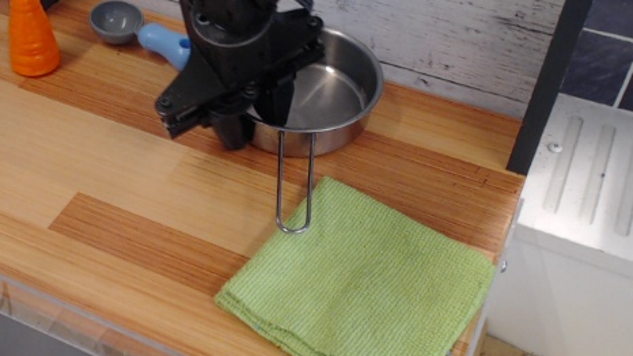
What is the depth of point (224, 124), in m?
0.457
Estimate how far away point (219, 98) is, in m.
0.451
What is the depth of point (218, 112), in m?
0.449
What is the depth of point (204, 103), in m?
0.448
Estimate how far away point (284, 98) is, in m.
0.470
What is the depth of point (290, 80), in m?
0.458
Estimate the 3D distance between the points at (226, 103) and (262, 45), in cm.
4.6
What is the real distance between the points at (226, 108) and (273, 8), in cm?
7.7
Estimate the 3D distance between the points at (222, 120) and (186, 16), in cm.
5.9
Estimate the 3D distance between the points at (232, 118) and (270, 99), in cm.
3.4
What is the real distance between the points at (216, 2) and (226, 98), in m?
0.082
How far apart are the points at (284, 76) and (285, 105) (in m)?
0.027
